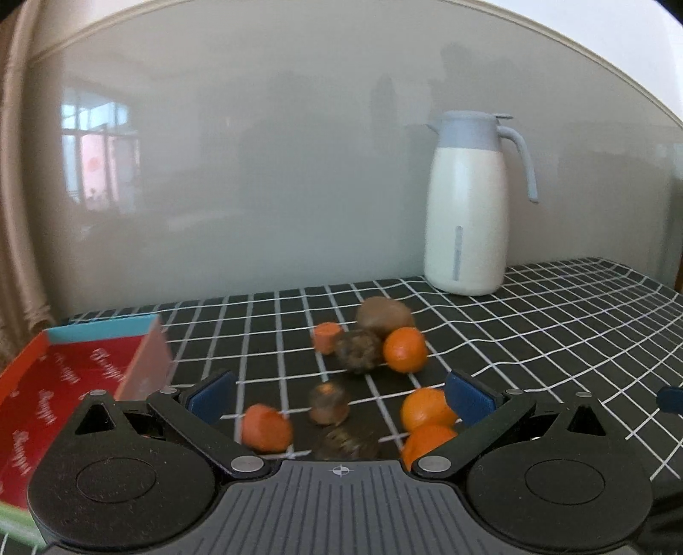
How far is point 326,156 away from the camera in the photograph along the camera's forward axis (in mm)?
457

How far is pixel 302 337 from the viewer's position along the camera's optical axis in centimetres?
35.5

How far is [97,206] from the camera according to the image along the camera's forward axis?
0.407 metres

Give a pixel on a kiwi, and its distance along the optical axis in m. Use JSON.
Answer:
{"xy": [383, 316], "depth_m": 0.317}

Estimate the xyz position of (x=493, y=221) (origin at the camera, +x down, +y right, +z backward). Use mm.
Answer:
(-102, 208, -397)

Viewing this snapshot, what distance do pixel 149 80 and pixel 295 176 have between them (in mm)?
309

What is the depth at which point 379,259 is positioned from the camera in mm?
527

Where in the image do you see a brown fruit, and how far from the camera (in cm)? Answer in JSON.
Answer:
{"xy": [358, 349], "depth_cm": 28.3}

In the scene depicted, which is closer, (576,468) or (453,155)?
(576,468)

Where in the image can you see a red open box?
[63, 384]

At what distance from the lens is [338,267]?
51.9cm

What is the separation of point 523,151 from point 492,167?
54 millimetres

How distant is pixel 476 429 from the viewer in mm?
73

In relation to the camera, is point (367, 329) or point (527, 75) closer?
point (367, 329)

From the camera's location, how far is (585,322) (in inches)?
13.56

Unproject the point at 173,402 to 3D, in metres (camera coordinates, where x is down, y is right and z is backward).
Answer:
(0.033, -0.052, -0.084)

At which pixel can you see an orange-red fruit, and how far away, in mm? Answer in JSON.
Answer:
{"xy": [267, 429], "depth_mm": 197}

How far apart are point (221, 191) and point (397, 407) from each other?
39.3 cm

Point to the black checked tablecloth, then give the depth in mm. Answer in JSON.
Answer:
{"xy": [555, 324], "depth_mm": 347}

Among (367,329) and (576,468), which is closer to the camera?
(576,468)

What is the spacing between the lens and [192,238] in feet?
1.511

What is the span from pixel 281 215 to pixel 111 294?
0.338m
